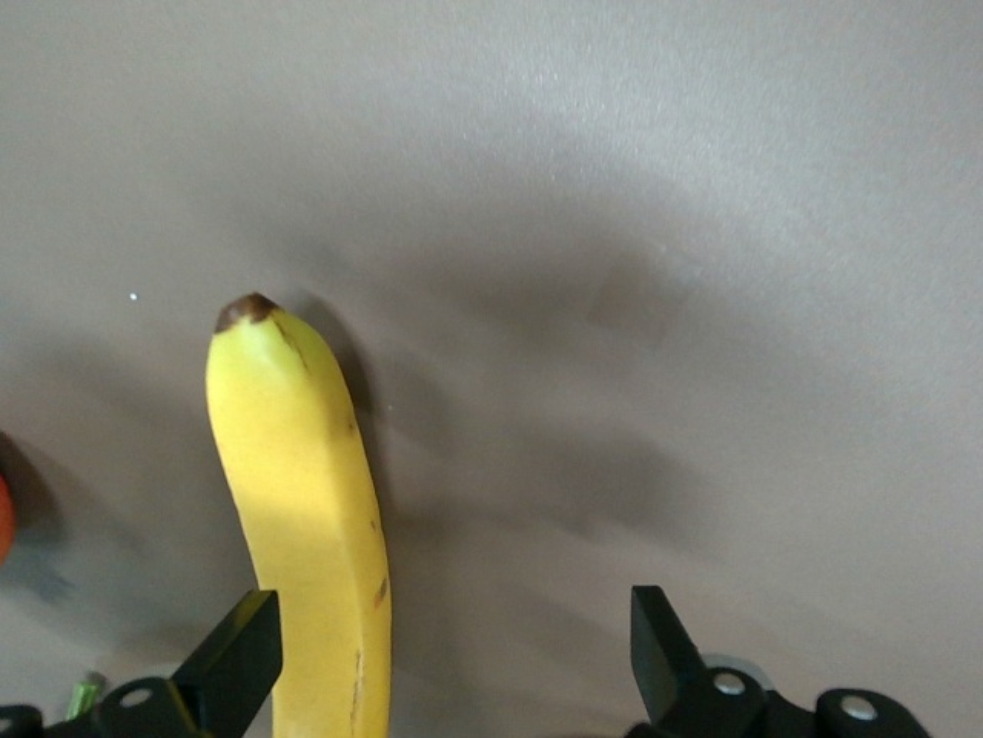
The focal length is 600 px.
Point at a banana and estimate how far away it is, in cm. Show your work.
Location: (284, 429)
Edge pixels: (243, 531), (377, 503)
Size in the image = sqrt((377 - 243)^2 + (531 - 503)^2) = 137 px
True size: about 4.0 cm
Depth = focal length * true size / size in the image = 600 * 4.0 / 137 = 17.5 cm
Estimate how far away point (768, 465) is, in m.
0.19
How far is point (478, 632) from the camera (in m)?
0.22
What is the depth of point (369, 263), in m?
0.18
